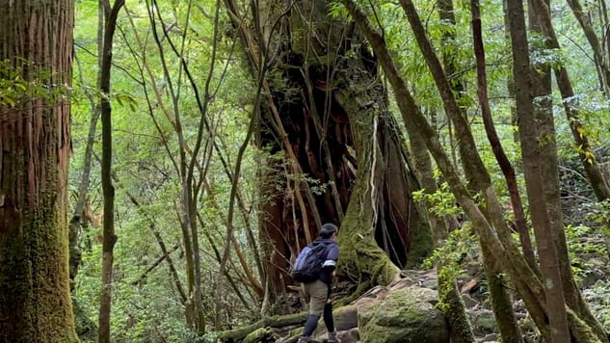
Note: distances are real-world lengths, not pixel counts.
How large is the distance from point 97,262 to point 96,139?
2923 millimetres

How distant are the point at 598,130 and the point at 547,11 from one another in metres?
1.55

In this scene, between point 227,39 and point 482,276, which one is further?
point 227,39

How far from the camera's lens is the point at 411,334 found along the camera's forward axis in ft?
22.7

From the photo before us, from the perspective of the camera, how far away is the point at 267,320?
38.6 feet

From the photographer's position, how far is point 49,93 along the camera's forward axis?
433 cm

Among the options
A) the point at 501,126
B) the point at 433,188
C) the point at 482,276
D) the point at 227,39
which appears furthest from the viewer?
the point at 501,126

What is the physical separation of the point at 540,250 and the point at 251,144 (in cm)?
1148

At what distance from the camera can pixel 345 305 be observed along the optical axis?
38.1 feet

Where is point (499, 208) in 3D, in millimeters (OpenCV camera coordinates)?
(1339, 255, 4952)

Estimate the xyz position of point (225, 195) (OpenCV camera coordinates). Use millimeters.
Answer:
(-1706, 519, 15837)

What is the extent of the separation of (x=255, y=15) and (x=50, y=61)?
6.57 m

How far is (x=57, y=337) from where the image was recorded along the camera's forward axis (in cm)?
453

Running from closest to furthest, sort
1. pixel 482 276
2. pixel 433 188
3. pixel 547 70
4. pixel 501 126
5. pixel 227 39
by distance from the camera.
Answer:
1. pixel 547 70
2. pixel 433 188
3. pixel 482 276
4. pixel 227 39
5. pixel 501 126

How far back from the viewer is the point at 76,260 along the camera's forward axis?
847 cm

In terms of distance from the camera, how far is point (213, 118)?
44.1 ft

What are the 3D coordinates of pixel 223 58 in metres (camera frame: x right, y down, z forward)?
(-1.51, -2.10, 13.91)

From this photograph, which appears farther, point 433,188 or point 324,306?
point 324,306

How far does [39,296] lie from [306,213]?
9.76 metres

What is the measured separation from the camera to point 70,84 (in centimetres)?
495

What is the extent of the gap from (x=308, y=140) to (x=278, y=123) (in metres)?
1.03

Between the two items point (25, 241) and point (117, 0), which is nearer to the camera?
point (25, 241)

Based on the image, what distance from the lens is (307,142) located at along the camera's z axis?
14.6m
